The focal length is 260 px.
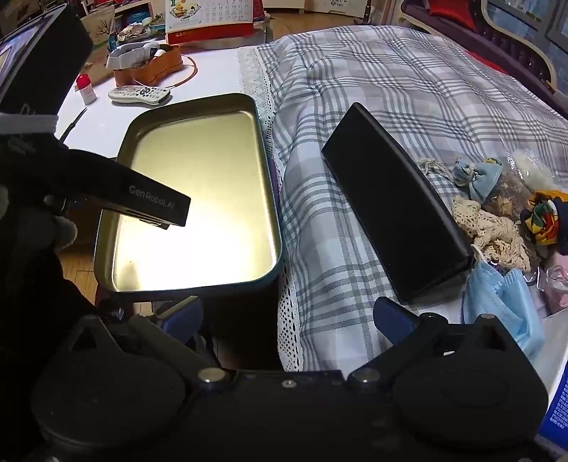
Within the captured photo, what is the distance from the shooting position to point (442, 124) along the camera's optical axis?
0.287 metres

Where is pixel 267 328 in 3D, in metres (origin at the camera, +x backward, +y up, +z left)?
(-0.232, -0.086, 0.022)

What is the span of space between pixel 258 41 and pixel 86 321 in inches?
31.47

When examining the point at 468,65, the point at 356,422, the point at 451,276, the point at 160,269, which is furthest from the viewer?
the point at 468,65

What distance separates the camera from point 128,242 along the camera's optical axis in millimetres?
266

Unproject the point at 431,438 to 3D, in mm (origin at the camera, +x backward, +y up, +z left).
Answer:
(-33, -38, -26)

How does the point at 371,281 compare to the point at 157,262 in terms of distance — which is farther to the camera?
the point at 157,262

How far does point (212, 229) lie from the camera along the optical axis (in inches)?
11.00

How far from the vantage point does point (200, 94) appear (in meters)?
0.448

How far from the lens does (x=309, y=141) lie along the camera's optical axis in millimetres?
271

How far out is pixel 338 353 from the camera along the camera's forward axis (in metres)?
0.181

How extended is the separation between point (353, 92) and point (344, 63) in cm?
9.6

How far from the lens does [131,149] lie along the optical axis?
0.334 m

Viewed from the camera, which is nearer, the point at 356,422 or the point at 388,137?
the point at 356,422

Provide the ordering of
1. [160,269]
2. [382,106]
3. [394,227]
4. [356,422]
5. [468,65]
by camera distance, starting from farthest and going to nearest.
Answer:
1. [468,65]
2. [382,106]
3. [160,269]
4. [394,227]
5. [356,422]

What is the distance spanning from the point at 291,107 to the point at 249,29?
0.463m

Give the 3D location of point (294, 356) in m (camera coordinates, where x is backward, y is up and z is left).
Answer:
(-0.216, -0.106, -0.003)

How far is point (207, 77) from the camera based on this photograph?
19.16 inches

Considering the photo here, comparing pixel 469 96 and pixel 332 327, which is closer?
pixel 332 327

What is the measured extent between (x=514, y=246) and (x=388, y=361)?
0.186 m

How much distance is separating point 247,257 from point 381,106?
24.2 cm

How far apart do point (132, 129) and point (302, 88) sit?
265mm

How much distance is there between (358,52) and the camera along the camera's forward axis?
374mm
